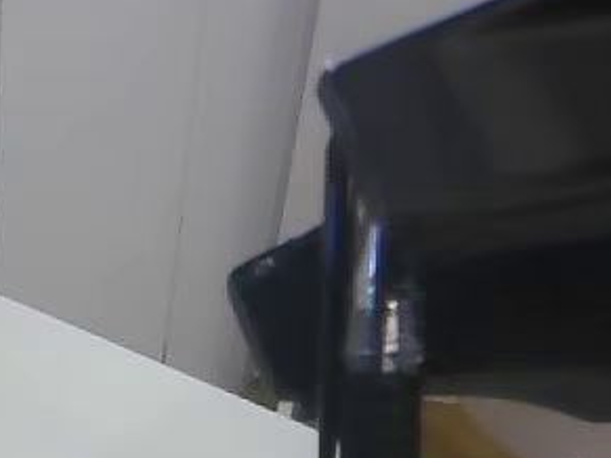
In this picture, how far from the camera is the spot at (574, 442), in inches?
About 72.7 inches
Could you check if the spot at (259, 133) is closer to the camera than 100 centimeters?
No
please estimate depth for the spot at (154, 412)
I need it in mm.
About 720 millimeters
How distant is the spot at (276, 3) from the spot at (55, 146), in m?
About 0.503 meters
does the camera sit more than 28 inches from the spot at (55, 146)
Yes
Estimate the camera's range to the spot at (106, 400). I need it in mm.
About 725 millimeters
